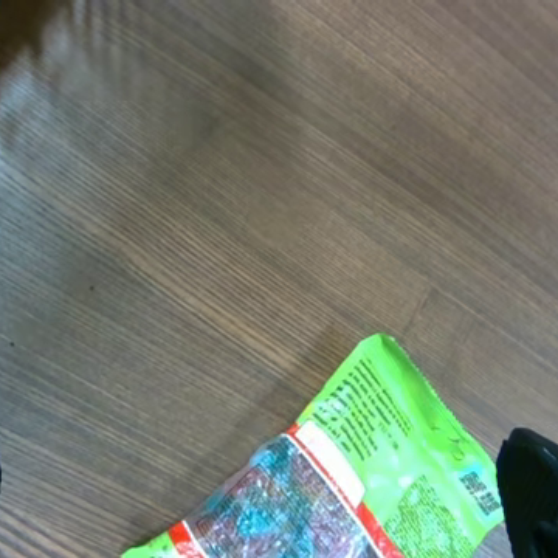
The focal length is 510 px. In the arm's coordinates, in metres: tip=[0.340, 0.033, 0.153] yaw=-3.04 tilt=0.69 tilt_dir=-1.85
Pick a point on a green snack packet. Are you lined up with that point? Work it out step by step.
Green snack packet: pixel (375, 464)
Where the gripper would land, going straight down: (150, 403)
Error right in the image ≈ 0.115 m
Error up in the image ≈ -0.031 m
Image right, in the arm's axes = (cos(yaw), sin(yaw)) = (cos(-3.04), sin(-3.04)) = (-0.995, -0.101)
Image up, in the arm's axes = (-sin(yaw), cos(yaw)) = (0.101, -0.995)
Move = error right × image right + error up × image up = 0.115 × (-0.995, -0.101) + (-0.031) × (0.101, -0.995) = (-0.118, 0.019) m
New position = tip + move = (0.340, 0.033) + (-0.118, 0.019) = (0.222, 0.052) m
Length of the move = √((-0.118)² + 0.019²) = 0.120 m
Lined up (within 0.02 m)? 0.120 ≥ 0.02, so no
